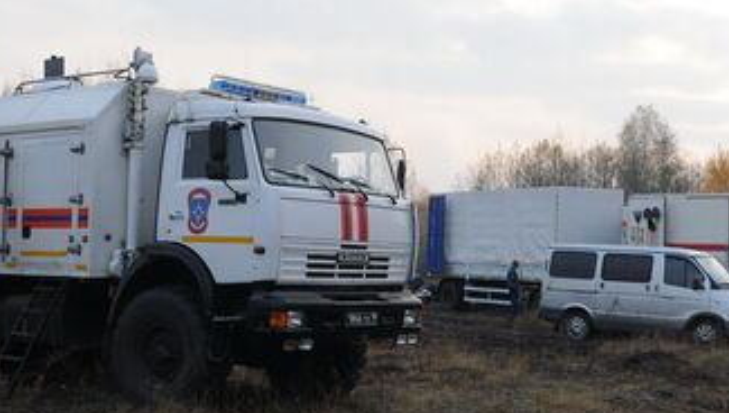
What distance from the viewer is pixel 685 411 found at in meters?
10.9

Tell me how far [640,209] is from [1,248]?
18.5 metres

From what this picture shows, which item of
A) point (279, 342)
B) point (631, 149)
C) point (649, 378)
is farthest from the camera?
point (631, 149)

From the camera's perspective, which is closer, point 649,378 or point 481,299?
point 649,378

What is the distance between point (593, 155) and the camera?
76.4 meters

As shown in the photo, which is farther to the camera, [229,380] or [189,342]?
[229,380]

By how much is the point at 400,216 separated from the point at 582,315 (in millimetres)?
9563

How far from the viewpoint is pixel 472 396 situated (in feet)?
36.7

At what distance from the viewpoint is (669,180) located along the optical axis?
7171 cm

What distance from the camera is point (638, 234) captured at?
25943mm

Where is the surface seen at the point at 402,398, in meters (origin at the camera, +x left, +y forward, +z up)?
(-0.40, 10.83, -2.02)

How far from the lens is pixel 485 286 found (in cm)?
2735

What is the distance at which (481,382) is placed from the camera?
12.4 meters

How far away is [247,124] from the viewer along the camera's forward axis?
9.45m

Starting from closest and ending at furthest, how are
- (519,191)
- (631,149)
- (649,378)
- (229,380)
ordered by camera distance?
(229,380) < (649,378) < (519,191) < (631,149)

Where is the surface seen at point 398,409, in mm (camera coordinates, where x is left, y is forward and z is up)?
(-325, 9964, -1971)

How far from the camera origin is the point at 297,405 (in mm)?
10102

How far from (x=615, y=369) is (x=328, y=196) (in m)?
6.66

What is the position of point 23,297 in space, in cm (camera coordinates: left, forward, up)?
(364, 1085, -97)

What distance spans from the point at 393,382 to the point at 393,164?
289 cm

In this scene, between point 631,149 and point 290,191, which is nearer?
point 290,191

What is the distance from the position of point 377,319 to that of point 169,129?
9.41ft

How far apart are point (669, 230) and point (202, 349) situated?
18.5m
